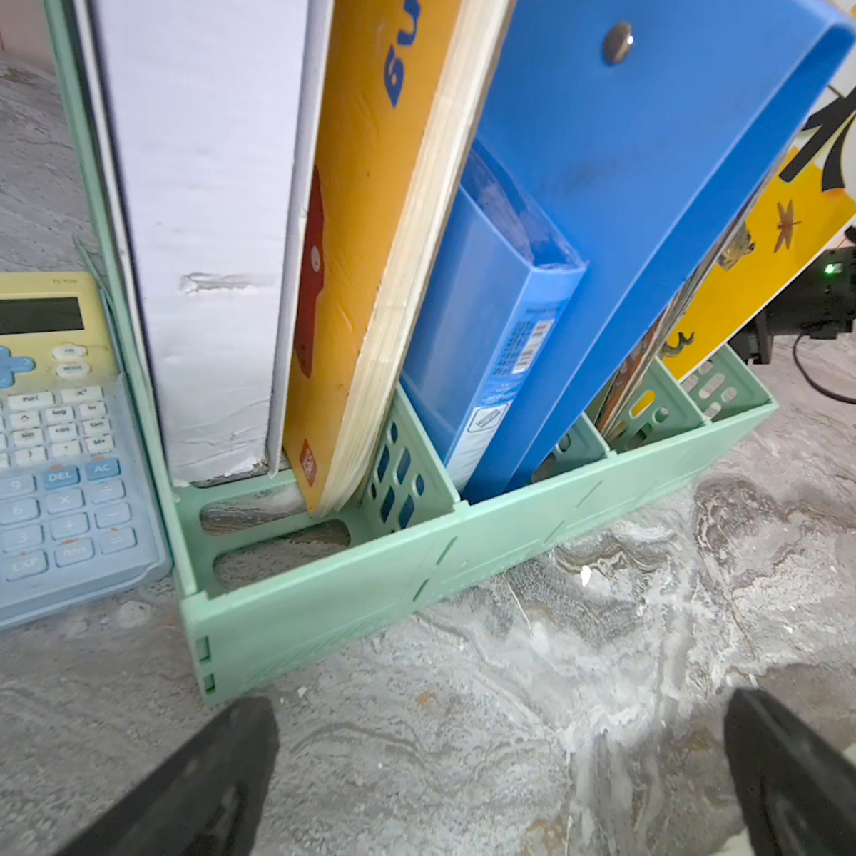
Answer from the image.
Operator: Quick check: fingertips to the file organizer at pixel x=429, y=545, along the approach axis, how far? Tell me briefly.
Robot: Approx. 69 mm.
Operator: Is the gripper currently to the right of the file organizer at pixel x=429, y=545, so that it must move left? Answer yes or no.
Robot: yes
